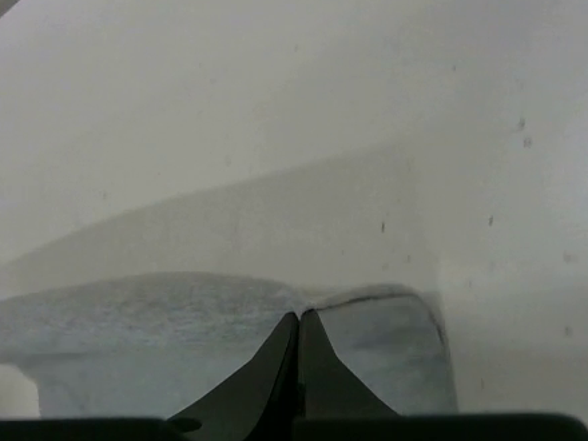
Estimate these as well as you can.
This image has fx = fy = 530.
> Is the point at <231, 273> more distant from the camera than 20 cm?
yes
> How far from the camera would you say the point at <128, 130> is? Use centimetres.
38.4 cm
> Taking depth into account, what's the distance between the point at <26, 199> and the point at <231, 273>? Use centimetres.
25.9 cm
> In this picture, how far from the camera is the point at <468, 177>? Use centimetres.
23.1 cm
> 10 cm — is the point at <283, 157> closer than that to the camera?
no
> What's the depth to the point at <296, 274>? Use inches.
11.3 in
